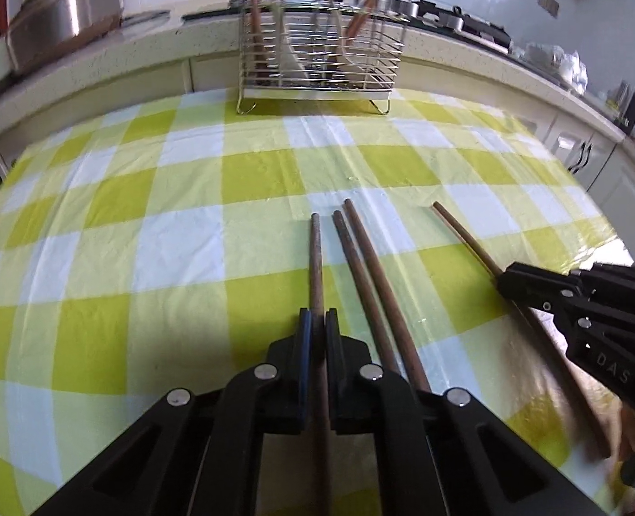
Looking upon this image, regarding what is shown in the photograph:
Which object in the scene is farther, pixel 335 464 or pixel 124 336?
pixel 124 336

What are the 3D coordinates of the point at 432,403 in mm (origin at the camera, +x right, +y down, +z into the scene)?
(34, 44, 71)

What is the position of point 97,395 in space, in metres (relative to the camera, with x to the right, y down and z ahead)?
(-0.110, 0.070, 0.096)

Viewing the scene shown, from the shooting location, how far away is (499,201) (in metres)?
0.211

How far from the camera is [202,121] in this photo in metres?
0.240

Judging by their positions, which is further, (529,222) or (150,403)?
(529,222)

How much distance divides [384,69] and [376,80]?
0.016 metres

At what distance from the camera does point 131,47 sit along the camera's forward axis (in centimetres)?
19.1

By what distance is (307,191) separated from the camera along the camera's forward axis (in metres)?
0.189

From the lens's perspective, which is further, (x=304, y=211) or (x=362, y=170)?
(x=362, y=170)

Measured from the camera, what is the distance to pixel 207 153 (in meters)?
0.208

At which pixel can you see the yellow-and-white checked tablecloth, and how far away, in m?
(183, 241), 0.155 m

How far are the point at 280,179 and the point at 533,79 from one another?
0.503 m

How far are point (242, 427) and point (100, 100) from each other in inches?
15.71

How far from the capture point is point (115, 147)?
8.37 inches

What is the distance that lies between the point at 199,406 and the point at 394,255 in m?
0.132

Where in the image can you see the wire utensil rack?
(315, 40)

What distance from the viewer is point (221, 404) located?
65 millimetres

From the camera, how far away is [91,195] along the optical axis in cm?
17.3
